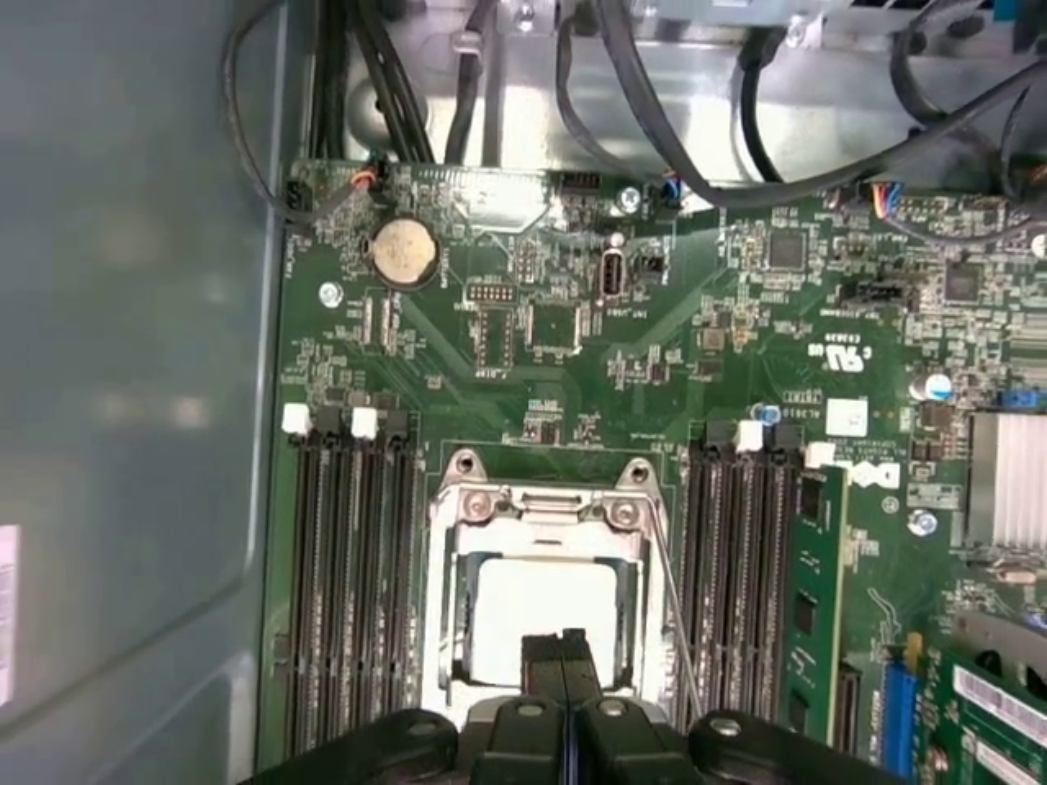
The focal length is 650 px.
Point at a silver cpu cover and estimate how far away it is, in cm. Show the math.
Position in the image: (529, 556)
Edges: (428, 585), (665, 594)
Size in pixels = √((665 - 428)² + (594 - 585)²) = 237 px
True size ≈ 7.5 cm
Depth = focal length · true size / size in pixels = 650 · 7.5 / 237 = 20.6 cm
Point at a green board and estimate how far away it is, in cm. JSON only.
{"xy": [507, 358], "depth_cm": 20.9}
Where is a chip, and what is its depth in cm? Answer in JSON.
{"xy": [787, 254], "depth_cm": 20.9}
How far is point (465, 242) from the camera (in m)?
0.210
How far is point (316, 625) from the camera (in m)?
0.206
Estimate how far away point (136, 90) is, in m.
0.133
